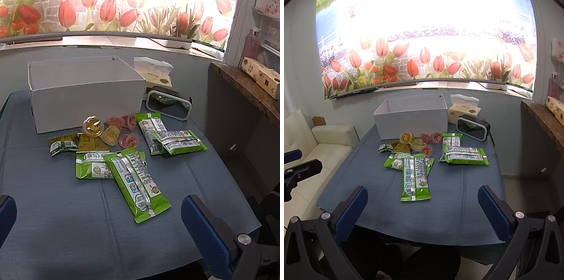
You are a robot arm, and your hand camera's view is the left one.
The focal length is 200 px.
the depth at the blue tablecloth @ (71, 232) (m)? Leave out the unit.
0.292
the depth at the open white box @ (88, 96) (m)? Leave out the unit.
0.448
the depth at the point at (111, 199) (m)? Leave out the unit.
0.360
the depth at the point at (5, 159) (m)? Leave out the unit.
0.363
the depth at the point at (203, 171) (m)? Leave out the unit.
0.465
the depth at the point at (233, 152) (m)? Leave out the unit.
1.454
